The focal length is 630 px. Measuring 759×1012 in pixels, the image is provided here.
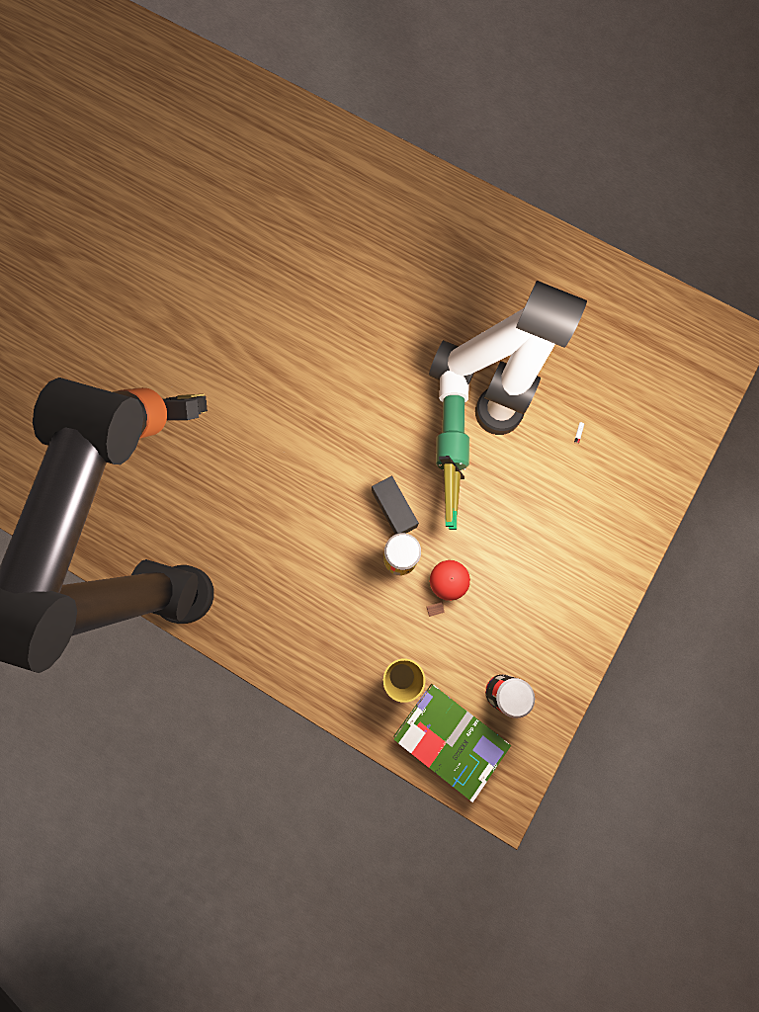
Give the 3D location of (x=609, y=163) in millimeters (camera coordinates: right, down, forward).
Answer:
(804, -1198, 2214)

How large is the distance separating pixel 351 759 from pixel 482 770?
771mm

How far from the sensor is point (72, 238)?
138.9 cm

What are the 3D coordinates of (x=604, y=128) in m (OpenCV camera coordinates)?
(0.796, -1.335, 2.242)

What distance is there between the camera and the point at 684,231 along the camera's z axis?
7.094 ft

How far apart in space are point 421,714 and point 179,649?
0.984 meters

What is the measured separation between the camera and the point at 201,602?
1.199 meters

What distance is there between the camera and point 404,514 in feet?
3.986

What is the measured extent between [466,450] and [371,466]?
0.210 meters

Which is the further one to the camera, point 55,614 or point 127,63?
point 127,63

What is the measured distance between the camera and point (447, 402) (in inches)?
47.79

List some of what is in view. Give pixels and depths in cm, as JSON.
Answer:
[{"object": "cup", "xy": [404, 680], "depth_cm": 120.2}, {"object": "book", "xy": [452, 742], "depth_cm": 115.1}]

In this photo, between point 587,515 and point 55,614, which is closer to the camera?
point 55,614

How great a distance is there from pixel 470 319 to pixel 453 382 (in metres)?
0.225

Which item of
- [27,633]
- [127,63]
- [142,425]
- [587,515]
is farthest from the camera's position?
[127,63]

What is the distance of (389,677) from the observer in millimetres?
1199

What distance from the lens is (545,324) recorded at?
0.929 meters

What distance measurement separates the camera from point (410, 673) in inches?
47.42
